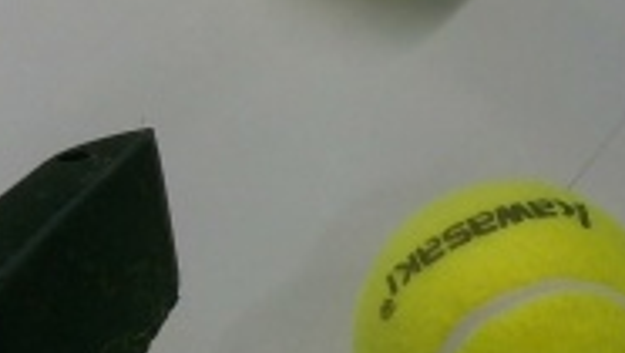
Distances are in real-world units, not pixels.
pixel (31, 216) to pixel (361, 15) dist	19 cm
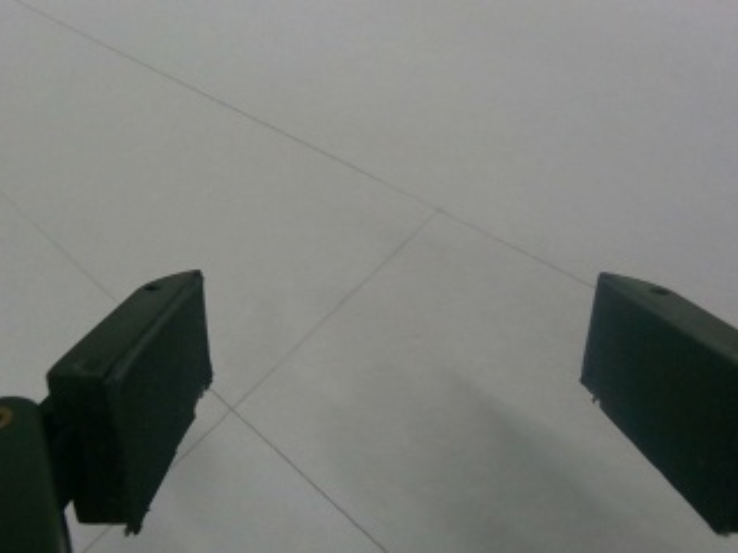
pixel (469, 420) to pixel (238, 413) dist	6 cm
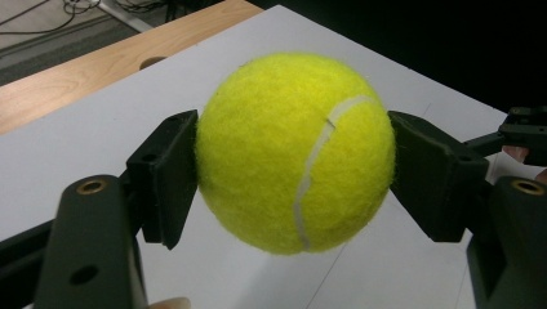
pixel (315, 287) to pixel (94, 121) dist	26 cm
